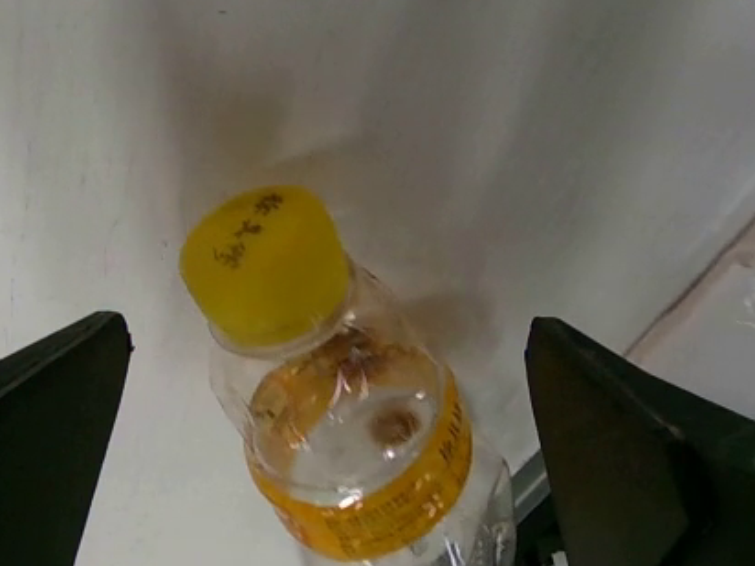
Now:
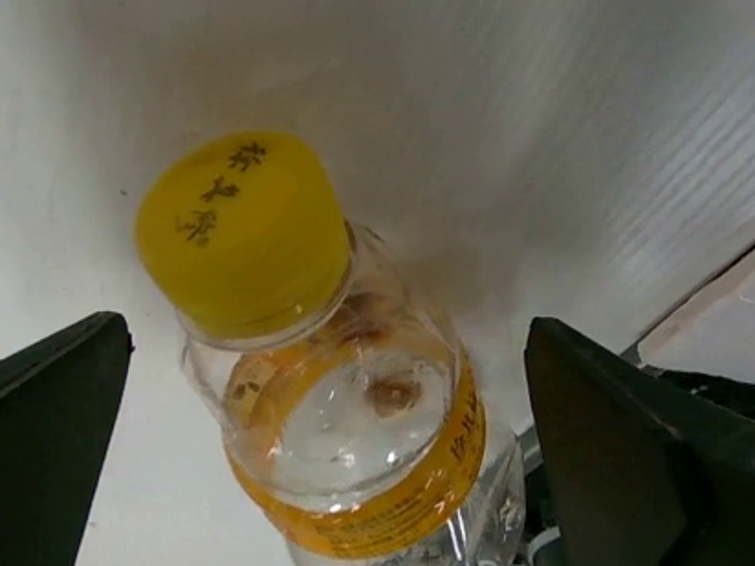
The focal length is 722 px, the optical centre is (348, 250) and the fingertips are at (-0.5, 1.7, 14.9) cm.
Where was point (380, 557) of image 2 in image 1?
[382, 557]
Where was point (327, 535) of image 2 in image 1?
[335, 531]
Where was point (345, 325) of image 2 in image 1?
[348, 342]
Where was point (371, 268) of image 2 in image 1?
[368, 300]
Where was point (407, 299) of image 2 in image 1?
[400, 324]
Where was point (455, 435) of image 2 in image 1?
[443, 439]
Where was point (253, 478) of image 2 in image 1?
[271, 476]
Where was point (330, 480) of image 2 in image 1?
[338, 475]
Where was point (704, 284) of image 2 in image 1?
[658, 319]
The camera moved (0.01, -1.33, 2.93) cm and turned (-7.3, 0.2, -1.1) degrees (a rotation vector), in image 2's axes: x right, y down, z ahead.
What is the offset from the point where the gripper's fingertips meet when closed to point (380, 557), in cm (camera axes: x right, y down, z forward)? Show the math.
Match in image 1: (382, 557)
Lens distortion: small
With the camera's turn undone = (382, 557) rotated by (7.3, -0.2, 1.1) degrees = (373, 454)
Disparity in y = 454 - 557 = -103 px
Pixels from centre = 454 - 250 = 204 px
Depth = (focal length · move down - pixels from centre · move ahead) / disparity = (722 · (-1.33) - 204 · 2.93) / (-103) = (-960.26 - 597.72) / (-103) = -1557.98 / (-103) = 15.1 cm
Right of the camera = (x - centre x) · depth / focal length = (380 - 348) · 15.1 / 722 = 0.7 cm
Down from the camera = (y - centre y) · depth / focal length = (557 - 250) · 15.1 / 722 = 6.4 cm
From the fingertips = (right, down, depth) - fingertips = (0.7, 6.4, 15.1) - (-0.5, 1.7, 14.9) = (1.2, 4.7, 0.2) cm
Between the fingers? no
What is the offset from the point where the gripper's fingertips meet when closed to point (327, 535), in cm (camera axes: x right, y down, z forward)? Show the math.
Match in image 1: (335, 531)
Lens distortion: small
With the camera's turn undone = (335, 531) rotated by (7.3, -0.2, 1.1) degrees = (329, 429)
Disparity in y = 429 - 535 = -106 px
Pixels from centre = 429 - 250 = 179 px
Depth = (focal length · move down - pixels from centre · move ahead) / disparity = (722 · (-1.33) - 179 · 2.93) / (-106) = (-960.26 - 524.47) / (-106) = -1484.73 / (-106) = 14.0 cm
Right of the camera = (x - centre x) · depth / focal length = (327 - 348) · 14.0 / 722 = -0.4 cm
Down from the camera = (y - centre y) · depth / focal length = (535 - 250) · 14.0 / 722 = 5.5 cm
From the fingertips = (right, down, depth) - fingertips = (-0.4, 5.5, 14.0) - (-0.5, 1.7, 14.9) = (0.1, 3.8, -0.9) cm
Between the fingers? maybe
